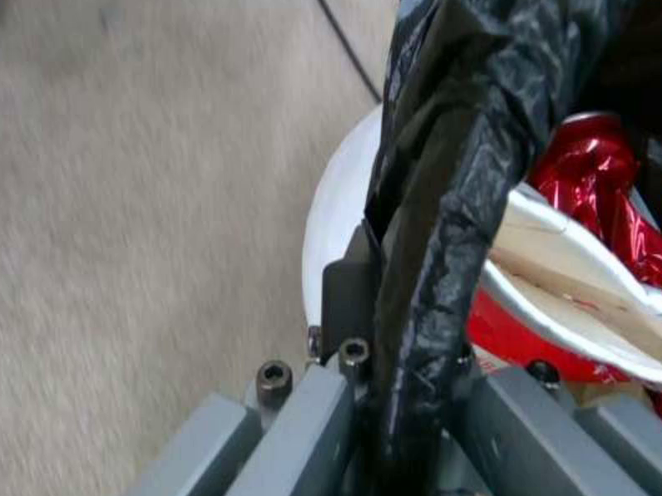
[request] What's the distance from my viewpoint to the spot at column 97, row 172? Give it in cm.
[reply] About 38.9 cm.
[request] Give the depth of the spot at column 346, row 411 relative to the camera. Give it in cm.
[reply] About 8.8 cm.
[request] Under 50 cm from the camera, the spot at column 23, row 284? Write 1 for yes and 0 for no.
[reply] 1
[request] Depth estimate for the spot at column 349, row 370, please. Give it in cm.
[reply] About 9.6 cm.
[request] Can you tell how much farther the camera is from the spot at column 654, row 258 than from the spot at column 592, row 454? Give it in cm.
[reply] About 10.4 cm.
[request] Is the spot at column 160, row 35 in excess of 29 cm from the lens? Write 1 for yes and 0 for no.
[reply] 1
